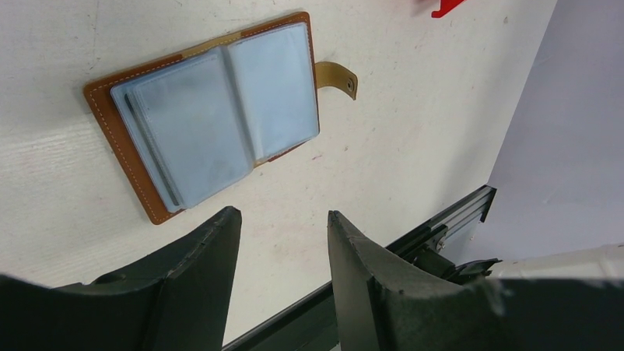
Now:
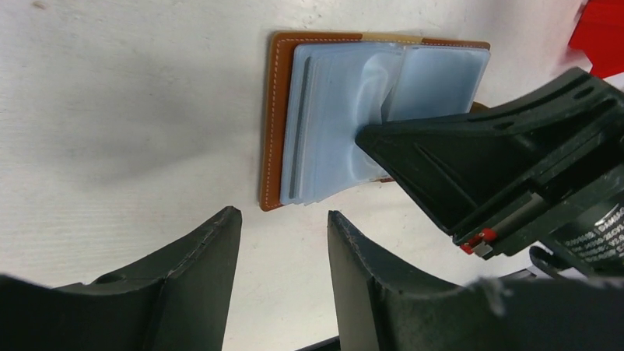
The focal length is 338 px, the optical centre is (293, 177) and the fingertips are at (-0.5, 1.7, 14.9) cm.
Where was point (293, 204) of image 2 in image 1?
[182, 210]
